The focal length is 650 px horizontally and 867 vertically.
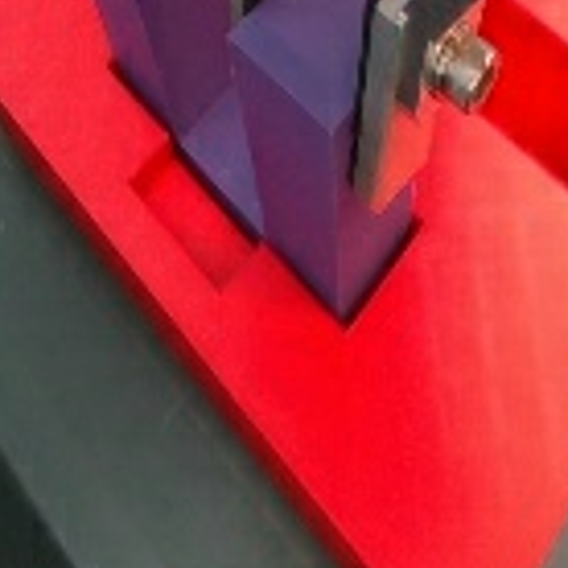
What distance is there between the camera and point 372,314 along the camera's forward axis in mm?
176

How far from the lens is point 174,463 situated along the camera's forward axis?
0.220 meters

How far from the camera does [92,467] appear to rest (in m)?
0.221

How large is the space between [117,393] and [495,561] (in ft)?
0.437

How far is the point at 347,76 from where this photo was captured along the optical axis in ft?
0.422

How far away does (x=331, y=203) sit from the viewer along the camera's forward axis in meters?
0.142

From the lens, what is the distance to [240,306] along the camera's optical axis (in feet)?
0.586

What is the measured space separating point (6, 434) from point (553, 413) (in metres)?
0.177

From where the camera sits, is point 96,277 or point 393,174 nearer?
point 393,174

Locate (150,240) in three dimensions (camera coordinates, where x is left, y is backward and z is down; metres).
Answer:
(0.039, -0.187, -0.010)

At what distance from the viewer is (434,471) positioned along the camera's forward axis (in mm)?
162

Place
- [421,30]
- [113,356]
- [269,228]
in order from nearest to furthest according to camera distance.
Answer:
[421,30] < [269,228] < [113,356]

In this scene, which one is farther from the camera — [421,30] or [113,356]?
[113,356]

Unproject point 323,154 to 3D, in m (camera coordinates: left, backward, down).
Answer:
(-0.008, -0.131, -0.020)

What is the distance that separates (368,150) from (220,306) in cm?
6.7

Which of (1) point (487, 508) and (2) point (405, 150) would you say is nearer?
(2) point (405, 150)

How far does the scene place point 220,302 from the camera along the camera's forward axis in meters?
0.179

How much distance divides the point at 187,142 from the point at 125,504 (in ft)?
0.302

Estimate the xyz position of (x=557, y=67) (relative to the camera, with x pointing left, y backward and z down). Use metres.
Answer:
(-0.090, -0.208, -0.053)

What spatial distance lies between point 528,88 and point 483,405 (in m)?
0.099

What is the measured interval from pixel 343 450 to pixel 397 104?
2.90 inches

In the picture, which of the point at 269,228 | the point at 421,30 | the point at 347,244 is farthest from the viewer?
the point at 269,228

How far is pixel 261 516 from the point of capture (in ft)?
0.697
